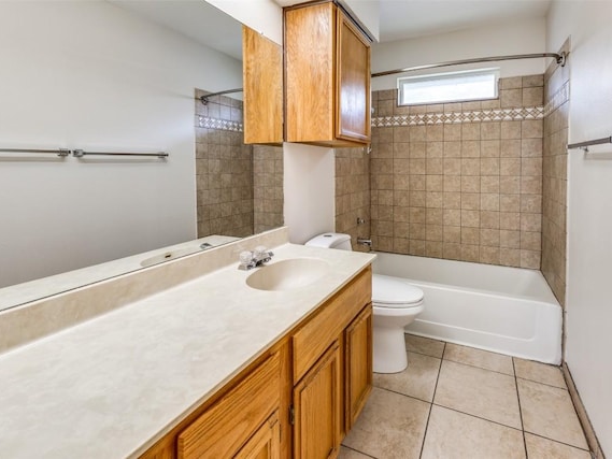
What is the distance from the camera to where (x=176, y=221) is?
134cm

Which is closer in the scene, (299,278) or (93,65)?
(93,65)

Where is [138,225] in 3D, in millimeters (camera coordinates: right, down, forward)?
(-545, -14, 1174)

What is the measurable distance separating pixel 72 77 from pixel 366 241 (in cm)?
235

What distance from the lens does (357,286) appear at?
5.09 feet

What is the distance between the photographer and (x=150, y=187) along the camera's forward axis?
47.5 inches

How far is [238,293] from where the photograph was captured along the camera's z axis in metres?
1.23

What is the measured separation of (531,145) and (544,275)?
1.07m

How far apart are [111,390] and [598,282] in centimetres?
186

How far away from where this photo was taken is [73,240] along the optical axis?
0.99m

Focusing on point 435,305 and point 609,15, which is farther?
point 435,305

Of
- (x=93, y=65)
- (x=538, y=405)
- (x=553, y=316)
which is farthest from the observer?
(x=553, y=316)

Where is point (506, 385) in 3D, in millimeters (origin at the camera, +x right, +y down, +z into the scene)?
(1130, 882, 2069)

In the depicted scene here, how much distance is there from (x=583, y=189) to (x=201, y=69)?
73.9 inches

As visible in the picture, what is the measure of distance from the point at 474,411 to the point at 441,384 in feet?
0.84

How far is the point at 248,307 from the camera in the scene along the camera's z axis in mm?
1098

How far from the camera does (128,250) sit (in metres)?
1.14

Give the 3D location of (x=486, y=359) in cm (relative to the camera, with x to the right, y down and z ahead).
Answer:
(116, 84, 235)

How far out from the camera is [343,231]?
290 centimetres

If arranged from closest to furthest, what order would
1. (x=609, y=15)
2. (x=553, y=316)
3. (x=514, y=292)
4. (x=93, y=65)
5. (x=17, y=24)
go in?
(x=17, y=24) → (x=93, y=65) → (x=609, y=15) → (x=553, y=316) → (x=514, y=292)

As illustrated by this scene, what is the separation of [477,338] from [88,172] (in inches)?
98.3

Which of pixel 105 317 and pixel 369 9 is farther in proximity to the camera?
pixel 369 9

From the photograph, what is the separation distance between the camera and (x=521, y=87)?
3.02 meters
